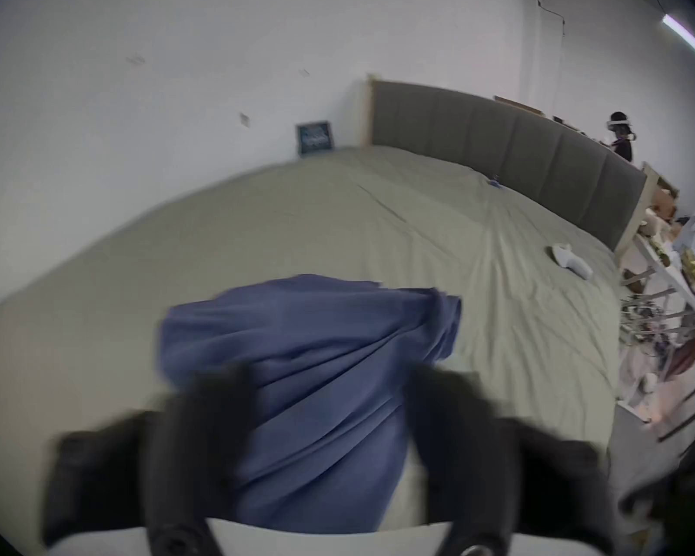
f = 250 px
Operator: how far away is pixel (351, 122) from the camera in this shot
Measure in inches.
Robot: Estimated at 40 in.
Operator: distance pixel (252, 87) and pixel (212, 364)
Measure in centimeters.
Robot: Estimated: 86 cm.
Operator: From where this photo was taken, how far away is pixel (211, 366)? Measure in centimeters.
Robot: It's 25 cm away.
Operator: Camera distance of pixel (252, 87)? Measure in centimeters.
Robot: Close to 63 cm.
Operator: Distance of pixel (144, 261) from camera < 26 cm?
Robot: no
